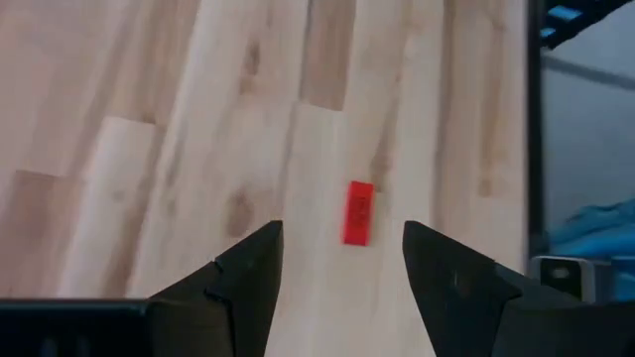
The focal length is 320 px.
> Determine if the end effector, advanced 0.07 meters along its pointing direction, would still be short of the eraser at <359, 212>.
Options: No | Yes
Yes
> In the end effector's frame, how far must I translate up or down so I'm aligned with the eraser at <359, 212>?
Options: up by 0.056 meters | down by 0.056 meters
down by 0.056 meters
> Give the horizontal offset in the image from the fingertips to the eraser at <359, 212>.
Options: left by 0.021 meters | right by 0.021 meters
right by 0.021 meters
